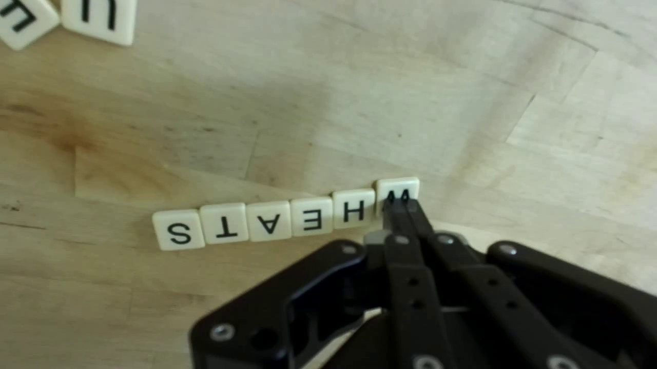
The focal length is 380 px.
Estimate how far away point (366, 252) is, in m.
0.123
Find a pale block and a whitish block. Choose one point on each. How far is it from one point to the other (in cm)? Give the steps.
Pale block: pixel (268, 214), depth ≈ 16.2 cm
Whitish block: pixel (178, 232), depth ≈ 15.9 cm
Offset across the image ≈ 3.8 cm
Depth offset = 16.2 - 15.9 = 0.3 cm
Distance = sqrt(offset across the image^2 + depth offset^2) = sqrt(3.8^2 + 0.3^2) = 3.8 cm
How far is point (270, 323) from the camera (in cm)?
8.9
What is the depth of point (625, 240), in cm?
21.6
